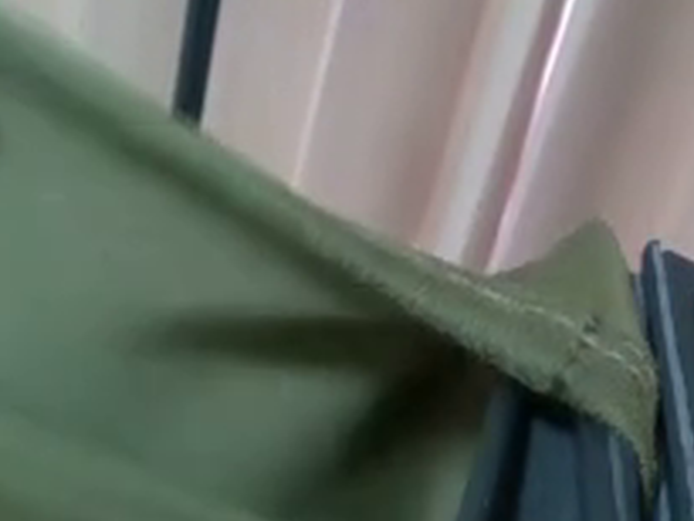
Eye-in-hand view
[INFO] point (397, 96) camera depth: 92.8 centimetres
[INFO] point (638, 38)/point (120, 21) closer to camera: Point (638, 38)
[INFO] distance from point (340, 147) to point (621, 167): 25.9 centimetres
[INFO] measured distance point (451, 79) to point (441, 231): 13.8 centimetres
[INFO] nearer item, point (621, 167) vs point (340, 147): Point (621, 167)
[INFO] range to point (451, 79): 90.8 centimetres
